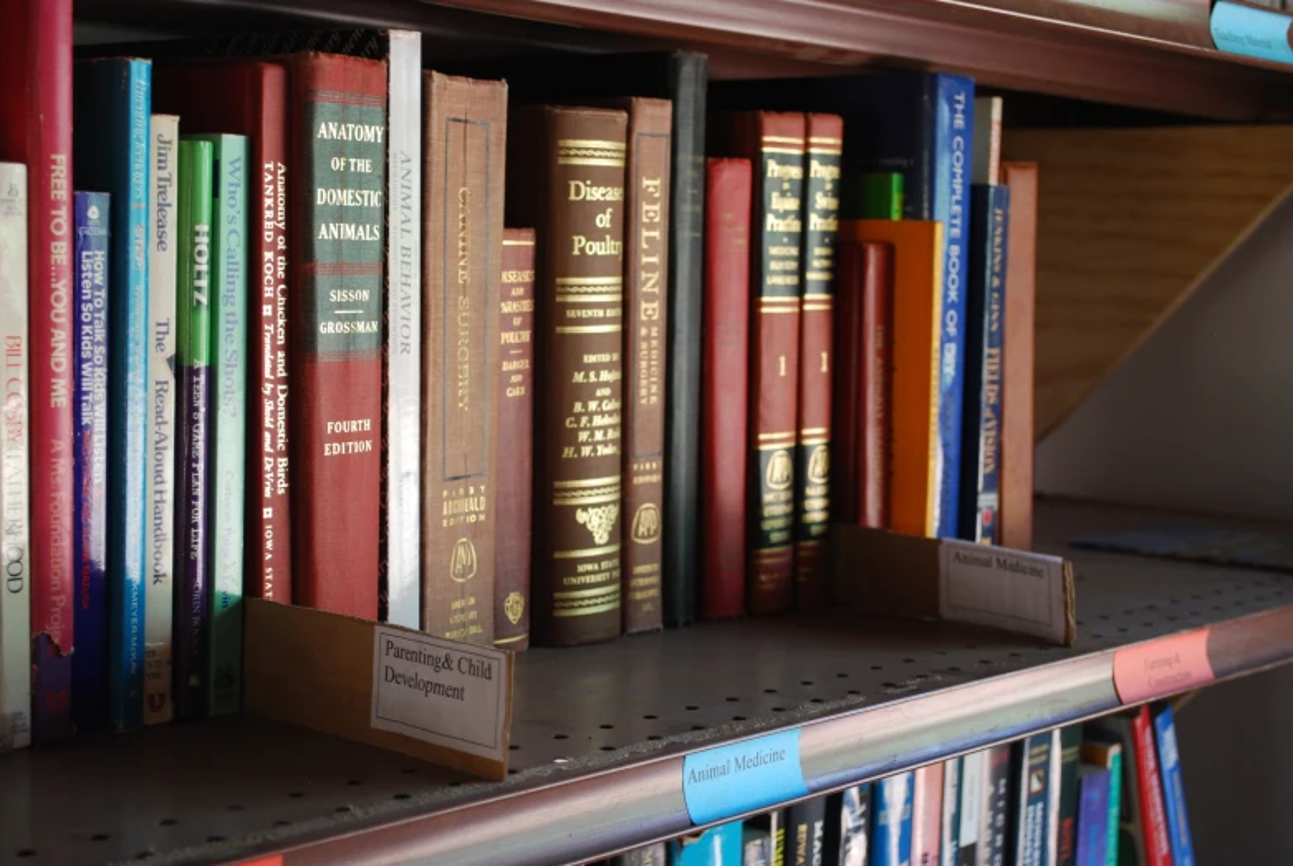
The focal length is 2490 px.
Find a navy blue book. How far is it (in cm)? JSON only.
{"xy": [128, 351], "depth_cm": 93.5}
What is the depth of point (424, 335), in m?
1.02
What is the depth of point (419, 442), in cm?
102.6
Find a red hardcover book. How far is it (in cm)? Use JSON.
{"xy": [340, 331], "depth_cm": 99.0}
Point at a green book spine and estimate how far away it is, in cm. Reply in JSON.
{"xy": [227, 419], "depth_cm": 97.0}
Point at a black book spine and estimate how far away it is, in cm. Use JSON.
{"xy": [686, 341], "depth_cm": 114.2}
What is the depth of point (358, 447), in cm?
100.2
